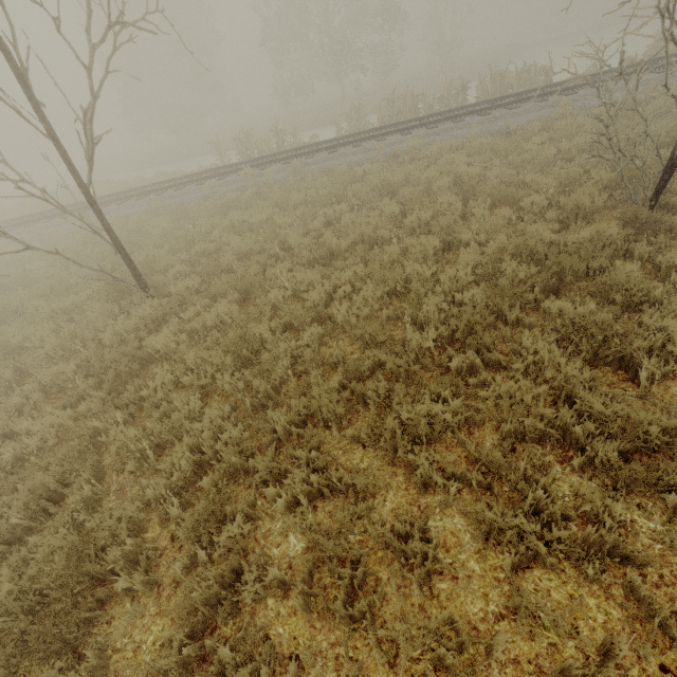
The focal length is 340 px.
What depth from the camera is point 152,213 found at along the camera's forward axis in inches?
527

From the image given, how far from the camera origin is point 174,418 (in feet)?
14.1

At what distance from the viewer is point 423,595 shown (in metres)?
2.58

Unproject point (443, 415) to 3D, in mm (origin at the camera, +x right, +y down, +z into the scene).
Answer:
(1012, 737, 3254)

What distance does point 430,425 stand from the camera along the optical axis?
353 centimetres

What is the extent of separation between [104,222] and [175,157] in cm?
2806

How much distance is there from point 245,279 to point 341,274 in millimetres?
1859

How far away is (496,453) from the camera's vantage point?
3025 millimetres

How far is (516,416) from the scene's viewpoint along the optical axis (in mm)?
3469

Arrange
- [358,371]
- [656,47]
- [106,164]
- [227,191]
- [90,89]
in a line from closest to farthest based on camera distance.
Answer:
[358,371] < [90,89] < [227,191] < [656,47] < [106,164]

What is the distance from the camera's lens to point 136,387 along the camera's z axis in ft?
17.1

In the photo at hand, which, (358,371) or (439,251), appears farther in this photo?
(439,251)

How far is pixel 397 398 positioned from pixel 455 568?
5.00ft

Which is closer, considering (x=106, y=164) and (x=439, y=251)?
(x=439, y=251)

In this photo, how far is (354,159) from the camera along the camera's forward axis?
12.9 meters

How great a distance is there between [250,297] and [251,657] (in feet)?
18.3

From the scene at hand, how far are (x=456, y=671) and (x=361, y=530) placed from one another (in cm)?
121

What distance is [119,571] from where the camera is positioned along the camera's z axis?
3119 mm

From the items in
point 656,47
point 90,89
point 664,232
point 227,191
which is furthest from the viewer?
point 656,47

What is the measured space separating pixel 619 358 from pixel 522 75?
1812 cm

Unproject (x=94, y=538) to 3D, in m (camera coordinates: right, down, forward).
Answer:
(-2.54, 2.09, 3.52)

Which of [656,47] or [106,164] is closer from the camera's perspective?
[656,47]

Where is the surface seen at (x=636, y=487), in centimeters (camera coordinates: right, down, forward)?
(248, 124, 282)
